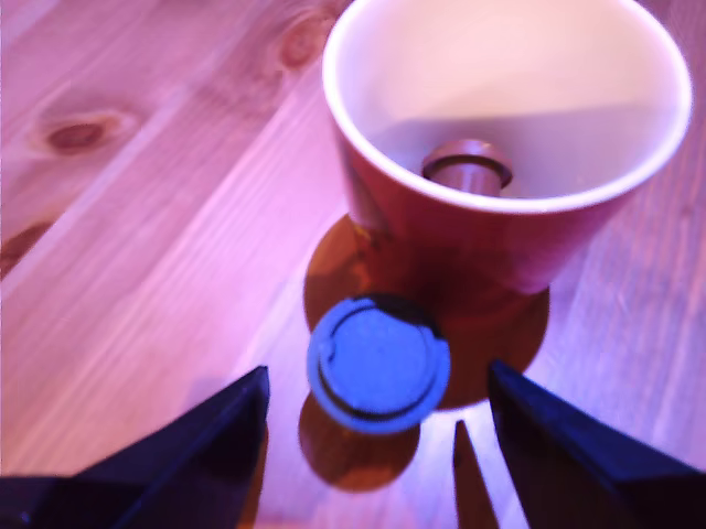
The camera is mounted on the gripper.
the capsule physical width: 36 millimetres
depth at the coffee cup: 172 millimetres
camera range to the capsule: 124 millimetres
